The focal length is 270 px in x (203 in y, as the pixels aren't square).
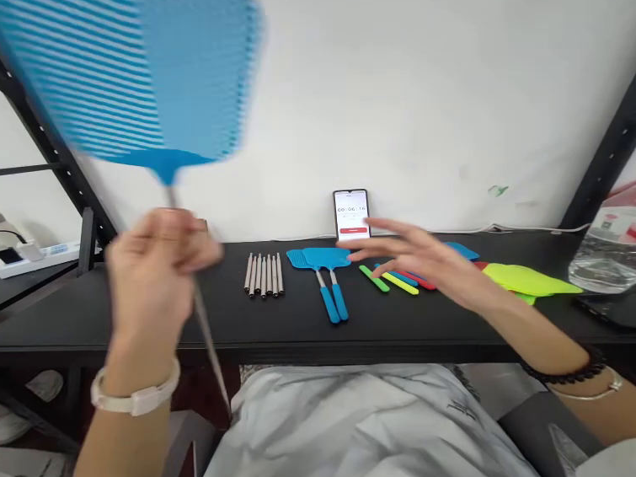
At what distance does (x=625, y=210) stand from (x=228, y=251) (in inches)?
26.22

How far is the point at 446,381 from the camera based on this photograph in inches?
17.90

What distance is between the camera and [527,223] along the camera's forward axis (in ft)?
2.281

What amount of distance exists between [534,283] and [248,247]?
0.547 meters

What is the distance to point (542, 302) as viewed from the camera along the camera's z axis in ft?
1.371

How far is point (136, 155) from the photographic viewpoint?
5.53 inches

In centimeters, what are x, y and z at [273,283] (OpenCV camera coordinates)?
(-8.0, 10.7, 47.3)

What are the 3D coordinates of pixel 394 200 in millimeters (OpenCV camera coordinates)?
(183, -120, 666)

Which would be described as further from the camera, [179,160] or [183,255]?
[183,255]

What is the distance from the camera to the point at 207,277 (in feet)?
1.690

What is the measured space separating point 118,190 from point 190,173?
20.4cm

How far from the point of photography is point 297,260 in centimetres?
55.5

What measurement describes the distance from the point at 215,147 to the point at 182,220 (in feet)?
0.205

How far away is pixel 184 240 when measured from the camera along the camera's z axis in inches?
6.84

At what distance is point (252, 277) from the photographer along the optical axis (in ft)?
1.646

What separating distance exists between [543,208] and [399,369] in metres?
0.586

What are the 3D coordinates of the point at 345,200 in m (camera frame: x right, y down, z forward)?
(0.060, -0.117, 0.626)

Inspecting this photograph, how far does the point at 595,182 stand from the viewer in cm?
61.9

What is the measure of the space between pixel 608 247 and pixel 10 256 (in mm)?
1167
